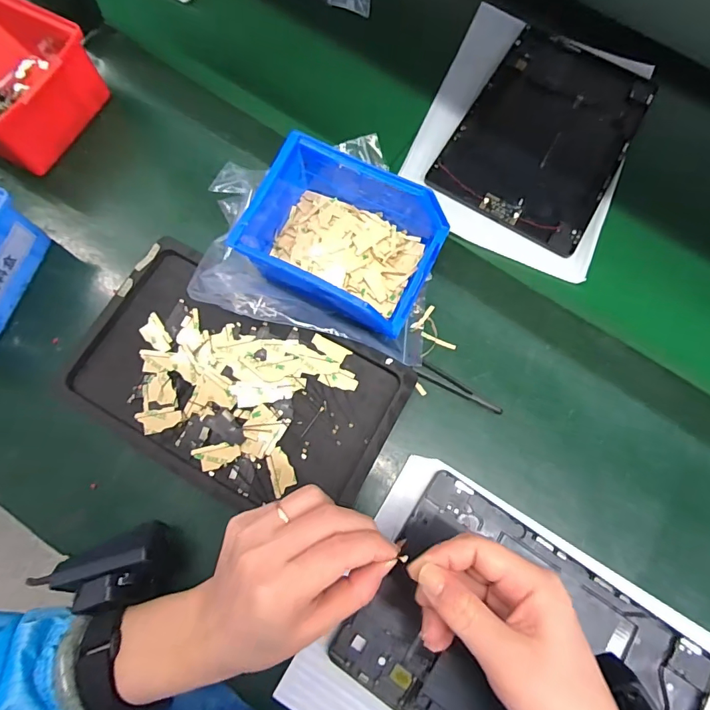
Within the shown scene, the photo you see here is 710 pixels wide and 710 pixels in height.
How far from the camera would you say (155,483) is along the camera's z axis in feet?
1.096

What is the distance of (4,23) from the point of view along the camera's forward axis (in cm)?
44.1

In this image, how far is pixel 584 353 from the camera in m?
0.371

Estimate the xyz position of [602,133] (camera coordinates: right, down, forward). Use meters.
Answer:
(0.253, -0.226, 0.443)

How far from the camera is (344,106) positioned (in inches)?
18.49

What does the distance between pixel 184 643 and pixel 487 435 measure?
0.831 feet

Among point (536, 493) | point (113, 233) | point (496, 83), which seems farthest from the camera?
point (496, 83)

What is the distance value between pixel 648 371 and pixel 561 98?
303 mm

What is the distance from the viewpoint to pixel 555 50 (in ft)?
1.571

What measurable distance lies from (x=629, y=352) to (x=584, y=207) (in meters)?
0.146

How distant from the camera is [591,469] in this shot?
0.351m

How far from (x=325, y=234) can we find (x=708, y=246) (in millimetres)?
572

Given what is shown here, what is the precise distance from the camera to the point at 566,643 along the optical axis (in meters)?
0.209

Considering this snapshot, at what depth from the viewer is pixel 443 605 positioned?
0.217m

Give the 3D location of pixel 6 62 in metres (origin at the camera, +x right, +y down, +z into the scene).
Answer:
(-0.366, -0.308, 0.456)

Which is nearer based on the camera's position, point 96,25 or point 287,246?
point 287,246

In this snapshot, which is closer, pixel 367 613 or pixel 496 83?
pixel 367 613

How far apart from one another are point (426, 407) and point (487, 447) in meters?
0.059

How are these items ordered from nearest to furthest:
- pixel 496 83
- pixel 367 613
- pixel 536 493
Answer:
pixel 367 613, pixel 536 493, pixel 496 83

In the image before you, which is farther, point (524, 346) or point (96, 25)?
point (96, 25)

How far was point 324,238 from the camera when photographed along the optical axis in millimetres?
361

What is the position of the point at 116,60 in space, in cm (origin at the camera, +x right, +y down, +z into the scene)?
(-24.8, -30.5, 45.0)

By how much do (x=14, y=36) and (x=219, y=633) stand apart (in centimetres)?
60.1
